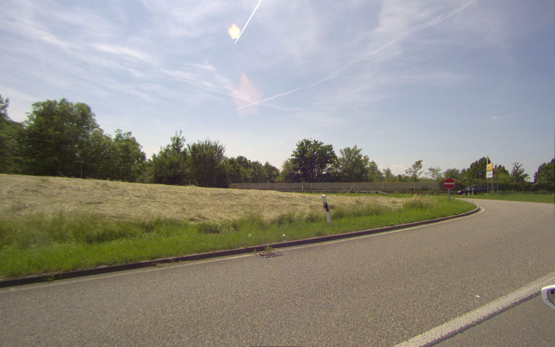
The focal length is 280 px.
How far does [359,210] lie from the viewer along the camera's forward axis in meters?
11.4

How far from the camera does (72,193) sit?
993cm

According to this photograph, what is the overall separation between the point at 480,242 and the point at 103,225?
9.21m

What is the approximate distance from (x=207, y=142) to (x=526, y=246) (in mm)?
39099

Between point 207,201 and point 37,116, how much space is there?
1173 inches

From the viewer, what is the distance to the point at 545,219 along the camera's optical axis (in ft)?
35.4

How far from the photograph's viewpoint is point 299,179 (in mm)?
58183

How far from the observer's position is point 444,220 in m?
10.2

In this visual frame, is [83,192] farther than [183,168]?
No

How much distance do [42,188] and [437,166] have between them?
5939 centimetres

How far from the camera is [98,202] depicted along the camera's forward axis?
9.41m

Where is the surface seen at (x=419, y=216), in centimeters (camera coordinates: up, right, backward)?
(-141, 495, -1010)

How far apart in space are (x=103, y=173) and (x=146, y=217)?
104 feet

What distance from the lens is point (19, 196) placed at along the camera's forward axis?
883cm

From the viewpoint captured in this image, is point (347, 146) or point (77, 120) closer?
point (77, 120)

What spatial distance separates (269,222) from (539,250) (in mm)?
6720

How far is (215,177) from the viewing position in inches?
1590

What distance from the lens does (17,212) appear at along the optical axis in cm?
766

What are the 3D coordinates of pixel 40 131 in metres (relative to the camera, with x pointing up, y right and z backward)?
(4.48, -25.19, -29.91)

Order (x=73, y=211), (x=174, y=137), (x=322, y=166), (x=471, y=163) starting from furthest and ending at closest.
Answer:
(x=471, y=163), (x=322, y=166), (x=174, y=137), (x=73, y=211)

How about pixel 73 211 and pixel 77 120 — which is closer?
pixel 73 211

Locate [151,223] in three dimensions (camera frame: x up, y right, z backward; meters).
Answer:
(-1.27, -3.56, -7.93)

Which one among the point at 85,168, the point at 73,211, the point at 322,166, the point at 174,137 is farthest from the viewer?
the point at 322,166
